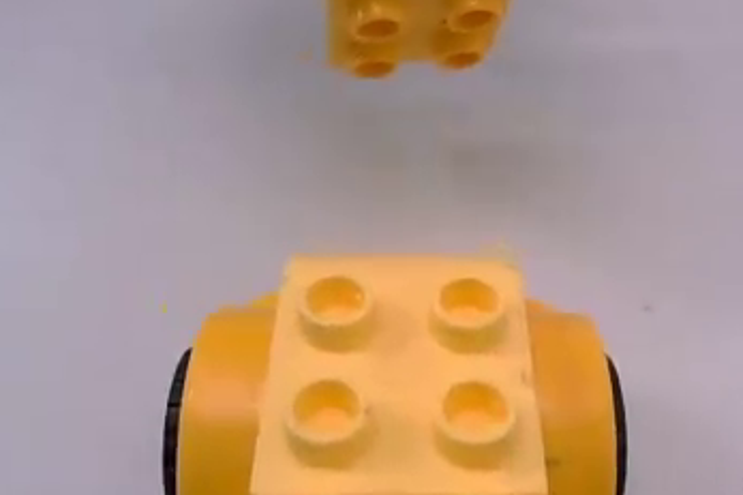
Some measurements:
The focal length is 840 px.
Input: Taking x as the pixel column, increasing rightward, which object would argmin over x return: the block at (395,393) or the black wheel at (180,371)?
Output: the black wheel
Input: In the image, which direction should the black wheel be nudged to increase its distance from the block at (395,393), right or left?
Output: left
